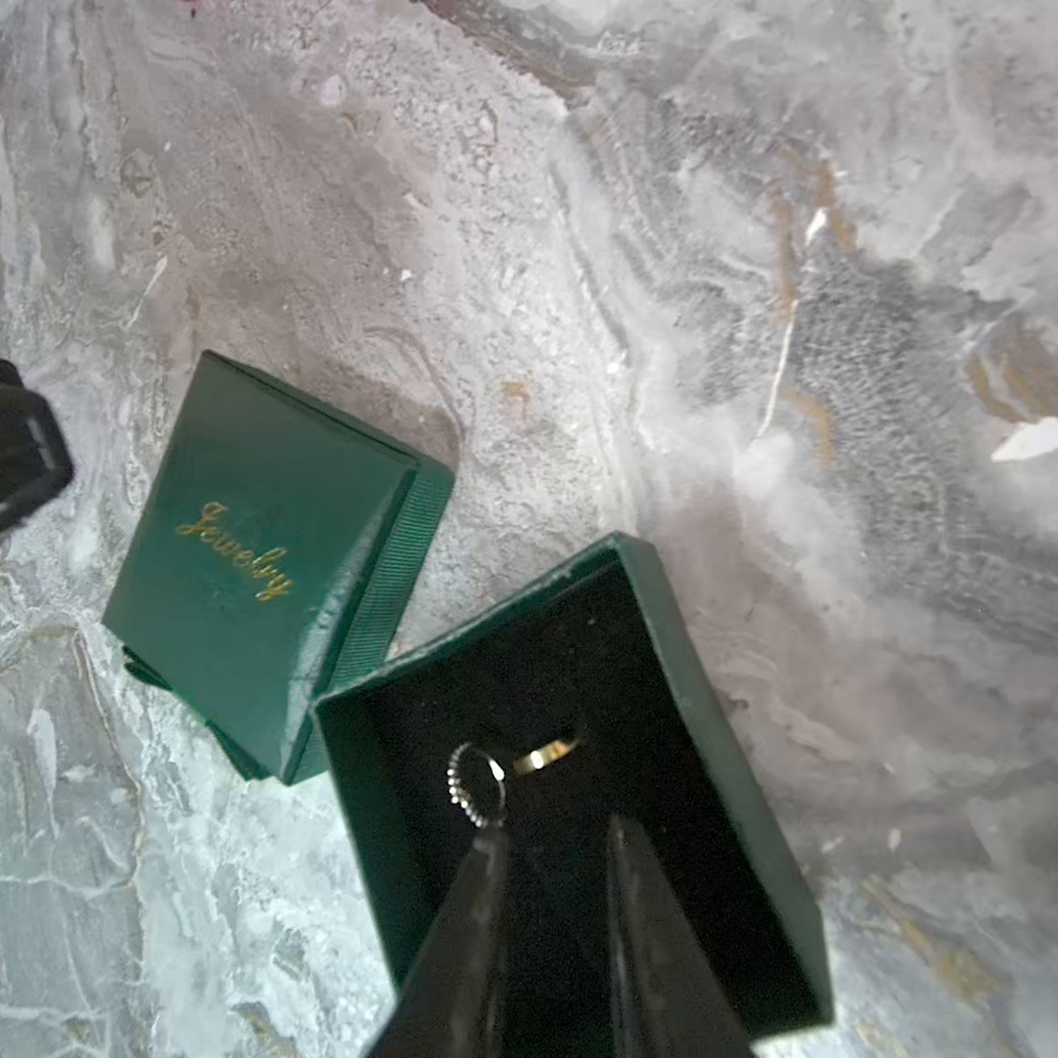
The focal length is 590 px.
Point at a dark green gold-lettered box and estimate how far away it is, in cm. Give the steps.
Location: (290, 516)
Opposite edges: (206, 721), (332, 408)
Size in pixels = √((332 − 206)² + (721 − 408)²) = 337 px
Physical size ≈ 8.5 cm
Depth = focal length × physical size / size in pixels = 590 × 8.5 / 337 = 14.9 cm
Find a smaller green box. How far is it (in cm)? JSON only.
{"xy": [577, 663], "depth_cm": 12.7}
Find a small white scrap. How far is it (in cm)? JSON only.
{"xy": [1036, 438], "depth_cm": 11.7}
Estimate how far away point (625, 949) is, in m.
0.074
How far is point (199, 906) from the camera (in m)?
0.181
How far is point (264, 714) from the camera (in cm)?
15.1
